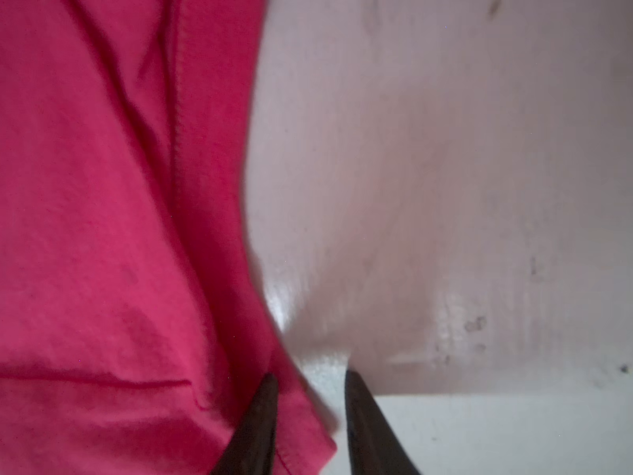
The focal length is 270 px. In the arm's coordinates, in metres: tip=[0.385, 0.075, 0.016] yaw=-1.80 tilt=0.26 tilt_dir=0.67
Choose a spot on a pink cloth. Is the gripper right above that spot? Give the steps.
Pink cloth: at (112, 347)
Going straight down, the gripper lands at: (311, 378)
Error right in the image ≈ -0.066 m
Error up in the image ≈ 0.014 m
Image right, in the arm's axes = (cos(yaw), sin(yaw)) = (cos(-1.80), sin(-1.80)) = (-0.227, -0.974)
Image up, in the arm's axes = (-sin(yaw), cos(yaw)) = (0.974, -0.227)
Move = error right * image right + error up * image up = -0.066 * (-0.227, -0.974) + 0.014 * (0.974, -0.227) = (0.029, 0.061) m
New position = tip + move = (0.385, 0.075) + (0.029, 0.061) = (0.414, 0.136) m
Distance to move = sqrt(0.029^2 + 0.061^2) = 0.068 m
Lined up (within 0.02 m)? 0.068 >= 0.02, so no
